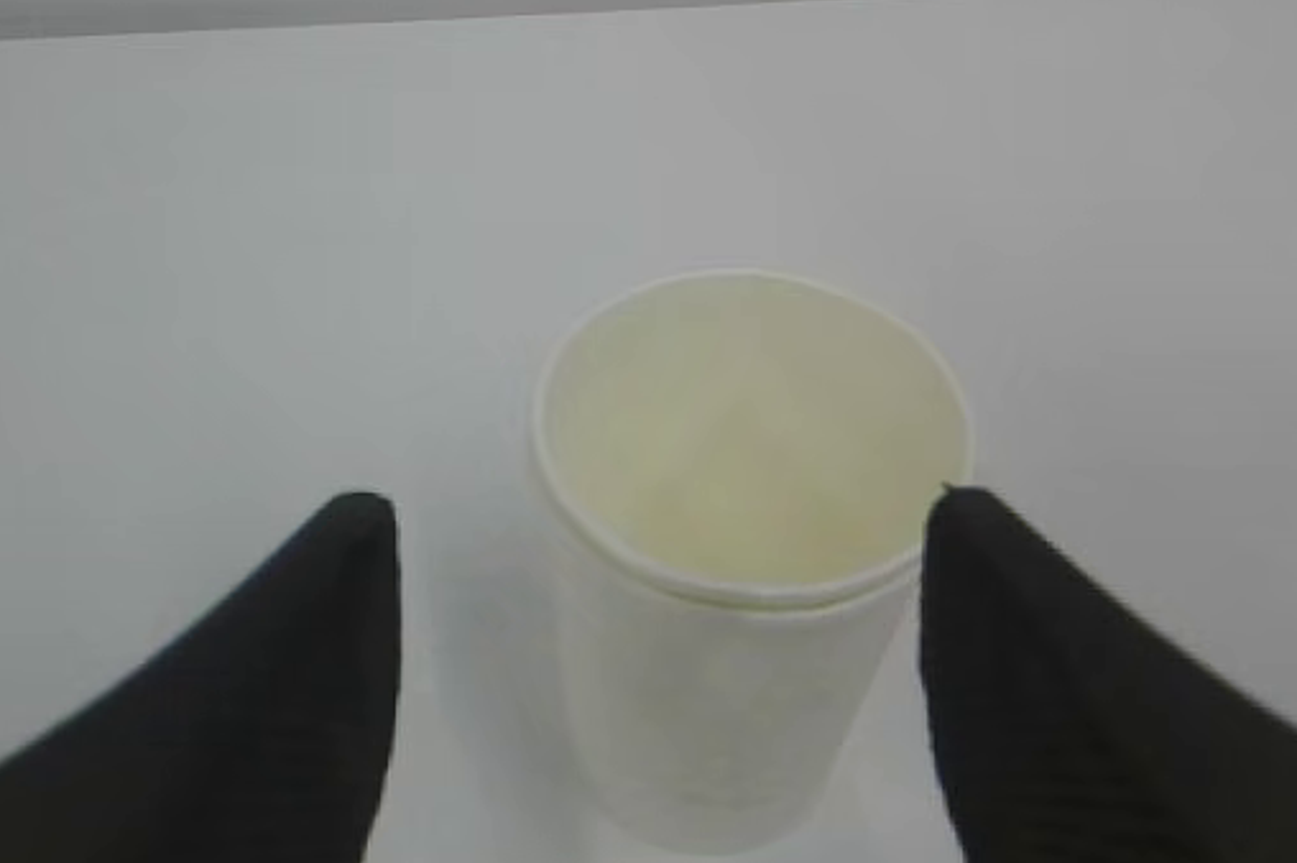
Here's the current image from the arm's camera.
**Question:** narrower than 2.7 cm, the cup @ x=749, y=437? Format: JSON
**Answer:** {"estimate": false}

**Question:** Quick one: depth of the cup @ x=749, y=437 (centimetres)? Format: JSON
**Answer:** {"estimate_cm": 23.3}

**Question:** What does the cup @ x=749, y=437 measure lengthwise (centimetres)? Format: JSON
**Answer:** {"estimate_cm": 9.8}

